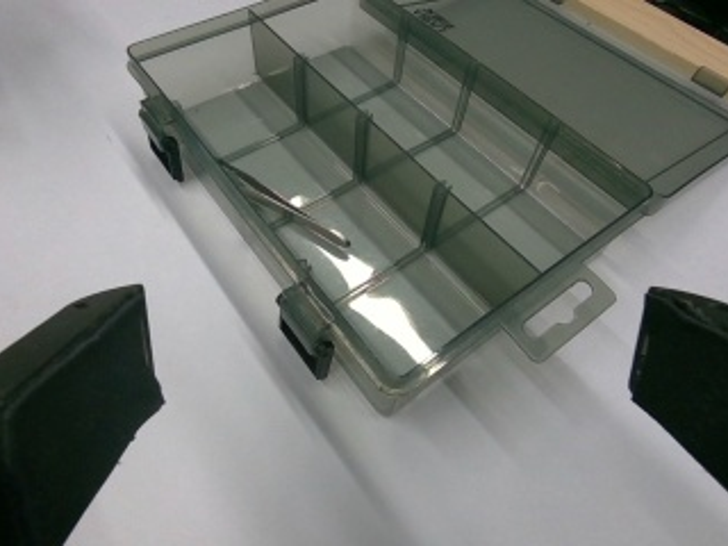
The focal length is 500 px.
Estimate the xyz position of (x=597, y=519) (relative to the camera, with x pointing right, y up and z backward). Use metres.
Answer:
(0.076, -0.081, -0.164)

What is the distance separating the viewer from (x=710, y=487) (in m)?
0.172

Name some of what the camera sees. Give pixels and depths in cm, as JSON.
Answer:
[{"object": "thin metal pin", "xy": [285, 205], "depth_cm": 22.2}]

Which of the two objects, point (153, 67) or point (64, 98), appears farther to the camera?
point (64, 98)

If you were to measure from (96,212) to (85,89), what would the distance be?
0.092 meters

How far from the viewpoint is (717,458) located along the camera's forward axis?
0.255 ft

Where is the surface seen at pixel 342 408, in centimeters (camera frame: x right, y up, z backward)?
(-0.8, -4.9, -17.9)

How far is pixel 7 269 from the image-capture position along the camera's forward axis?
20.1 cm

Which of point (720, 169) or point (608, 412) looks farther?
point (720, 169)

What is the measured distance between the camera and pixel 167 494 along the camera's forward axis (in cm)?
15.9

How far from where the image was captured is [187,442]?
0.169 m

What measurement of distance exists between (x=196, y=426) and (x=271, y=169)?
0.125 meters

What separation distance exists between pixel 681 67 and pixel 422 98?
0.506ft

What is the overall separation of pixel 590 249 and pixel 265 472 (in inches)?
5.38

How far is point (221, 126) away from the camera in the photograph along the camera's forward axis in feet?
0.831

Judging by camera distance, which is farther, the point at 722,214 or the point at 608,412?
the point at 722,214

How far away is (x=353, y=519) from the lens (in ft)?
0.522

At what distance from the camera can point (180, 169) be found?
0.222 meters
